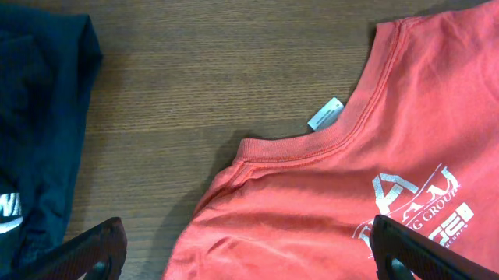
Question: Which lateral direction in the image, right or left, should the small white tag be shifted to align with the gripper?
Answer: left

Question: Would a person carrying the small white tag over to the navy garment at (x=51, y=57) have to move it toward the right or the left side of the photo?
Answer: left

Question: vertically in the picture, does the navy garment at (x=51, y=57) go down or up to reach the small white tag?
Answer: down

